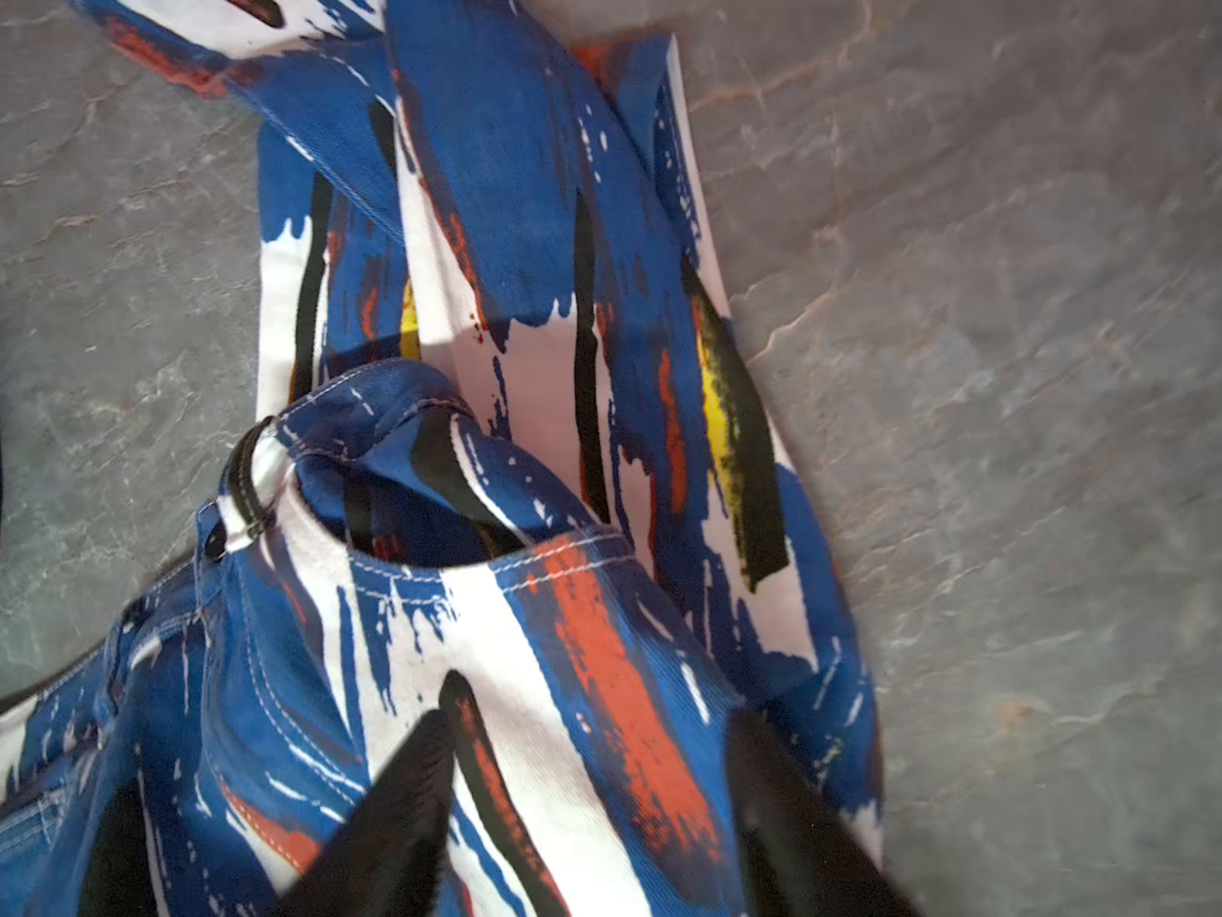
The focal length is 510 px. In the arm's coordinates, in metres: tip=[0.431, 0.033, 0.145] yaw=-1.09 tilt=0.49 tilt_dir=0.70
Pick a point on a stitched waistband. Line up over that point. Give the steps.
Stitched waistband: pixel (560, 562)
Where the gripper would land: (608, 649)
Offset right in the picture ≈ -0.014 m
Offset up in the picture ≈ 0.023 m
Picture right, in the arm's axes = (cos(yaw), sin(yaw)) = (cos(-1.09), sin(-1.09)) = (0.462, -0.887)
Picture up, in the arm's axes = (-sin(yaw), cos(yaw)) = (0.887, 0.462)
Move = offset right × picture right + offset up × picture up = -0.014 × (0.462, -0.887) + 0.023 × (0.887, 0.462) = (0.014, 0.023) m
New position = tip + move = (0.431, 0.033) + (0.014, 0.023) = (0.445, 0.056) m
Distance to move = √(0.014² + 0.023²) = 0.027 m
Lined up already (within 0.02 m)? 0.027 ≥ 0.02, so no
